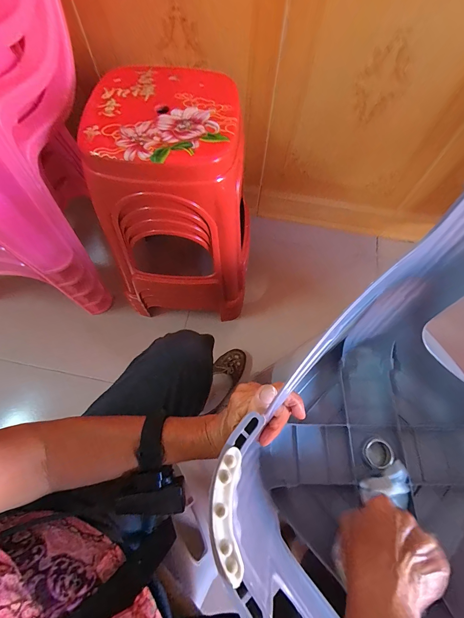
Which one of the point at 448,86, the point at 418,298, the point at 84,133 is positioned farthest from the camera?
the point at 448,86

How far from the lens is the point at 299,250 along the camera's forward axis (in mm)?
1130

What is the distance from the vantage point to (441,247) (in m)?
0.260

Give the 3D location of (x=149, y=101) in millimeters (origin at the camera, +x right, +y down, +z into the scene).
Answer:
(-144, -365, 501)

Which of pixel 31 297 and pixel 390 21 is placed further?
pixel 31 297

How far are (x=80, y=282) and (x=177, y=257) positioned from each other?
453mm

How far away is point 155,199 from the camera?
49.0 centimetres

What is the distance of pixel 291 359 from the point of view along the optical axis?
505 millimetres

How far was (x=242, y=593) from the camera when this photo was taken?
0.106 metres

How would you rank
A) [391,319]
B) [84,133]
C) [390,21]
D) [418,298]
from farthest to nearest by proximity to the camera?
[390,21] → [84,133] → [391,319] → [418,298]

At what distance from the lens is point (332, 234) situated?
3.412ft

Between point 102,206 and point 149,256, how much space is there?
0.575 meters

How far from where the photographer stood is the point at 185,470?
665mm

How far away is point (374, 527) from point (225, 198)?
49.8cm

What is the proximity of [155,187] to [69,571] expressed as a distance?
0.484 metres

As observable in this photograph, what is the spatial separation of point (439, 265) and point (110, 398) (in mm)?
415

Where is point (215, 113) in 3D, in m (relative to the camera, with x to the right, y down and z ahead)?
(-0.029, -0.337, 0.491)

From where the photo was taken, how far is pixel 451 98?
0.627m

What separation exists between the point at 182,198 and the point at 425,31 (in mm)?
562

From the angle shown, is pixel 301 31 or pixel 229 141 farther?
pixel 301 31

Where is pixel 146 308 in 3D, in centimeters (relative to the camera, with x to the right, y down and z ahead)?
(-24.3, -0.1, 81.3)

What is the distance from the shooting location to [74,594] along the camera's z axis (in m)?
0.248

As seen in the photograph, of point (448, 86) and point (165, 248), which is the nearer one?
point (448, 86)
